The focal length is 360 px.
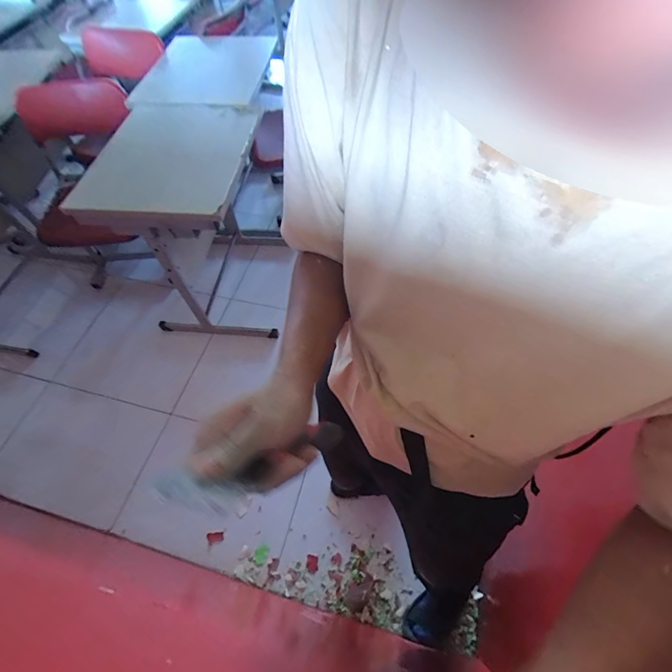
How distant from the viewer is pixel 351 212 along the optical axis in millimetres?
291

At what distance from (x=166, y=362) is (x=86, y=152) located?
1.580 m

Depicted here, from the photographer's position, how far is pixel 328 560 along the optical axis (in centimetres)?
118.8

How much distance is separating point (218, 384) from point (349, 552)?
0.874 metres

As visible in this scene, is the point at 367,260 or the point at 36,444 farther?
the point at 36,444

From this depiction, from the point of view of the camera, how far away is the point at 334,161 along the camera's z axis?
27.1 cm

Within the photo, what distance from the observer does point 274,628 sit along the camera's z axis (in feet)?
3.506

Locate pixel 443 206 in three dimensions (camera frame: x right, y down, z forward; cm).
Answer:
(7.2, -8.6, 23.9)

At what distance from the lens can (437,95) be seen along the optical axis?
203mm

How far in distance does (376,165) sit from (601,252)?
0.151m

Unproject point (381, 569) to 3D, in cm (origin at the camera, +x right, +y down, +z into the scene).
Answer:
(14.7, 75.9, 116.6)

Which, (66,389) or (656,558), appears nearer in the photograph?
(656,558)

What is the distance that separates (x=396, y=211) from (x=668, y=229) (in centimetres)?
15.3

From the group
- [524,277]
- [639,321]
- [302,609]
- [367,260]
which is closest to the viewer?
[639,321]

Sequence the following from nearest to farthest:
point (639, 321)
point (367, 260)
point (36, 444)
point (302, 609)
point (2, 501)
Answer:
point (639, 321) → point (367, 260) → point (302, 609) → point (2, 501) → point (36, 444)

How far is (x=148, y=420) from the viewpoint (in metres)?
1.540

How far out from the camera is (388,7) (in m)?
0.200

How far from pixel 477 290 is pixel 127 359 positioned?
170.7 centimetres

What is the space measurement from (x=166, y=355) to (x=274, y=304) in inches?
21.86

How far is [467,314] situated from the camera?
0.283m

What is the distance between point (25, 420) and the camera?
4.655 feet

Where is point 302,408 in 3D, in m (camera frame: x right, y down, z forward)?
(-0.026, 0.055, 0.273)

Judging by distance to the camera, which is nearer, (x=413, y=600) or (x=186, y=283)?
(x=413, y=600)
